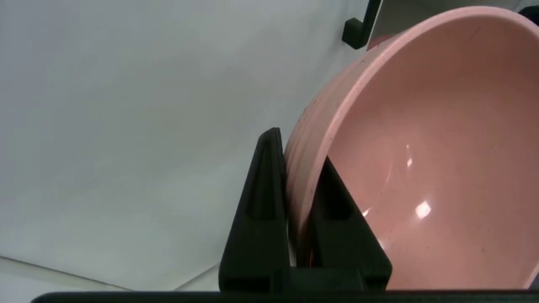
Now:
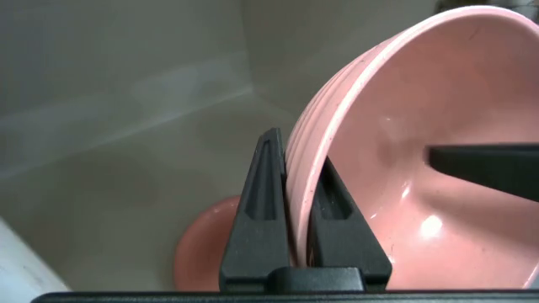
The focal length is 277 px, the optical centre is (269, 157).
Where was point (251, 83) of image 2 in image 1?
out of view
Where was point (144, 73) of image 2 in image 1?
out of view
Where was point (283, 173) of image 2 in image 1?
on the gripper
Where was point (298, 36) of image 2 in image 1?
out of view
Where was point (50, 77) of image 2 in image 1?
out of view
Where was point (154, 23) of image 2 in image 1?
out of view
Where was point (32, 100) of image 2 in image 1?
out of view
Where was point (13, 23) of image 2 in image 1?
out of view
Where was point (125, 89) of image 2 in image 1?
out of view
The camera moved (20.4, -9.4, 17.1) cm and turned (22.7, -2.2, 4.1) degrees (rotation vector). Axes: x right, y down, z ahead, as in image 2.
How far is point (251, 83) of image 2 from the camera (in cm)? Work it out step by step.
Same point in image 1: out of view, so can't triangulate
Estimated depth ~ 69.9 cm
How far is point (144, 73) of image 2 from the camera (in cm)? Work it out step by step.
Same point in image 1: out of view, so can't triangulate
Estimated depth ~ 54.6 cm
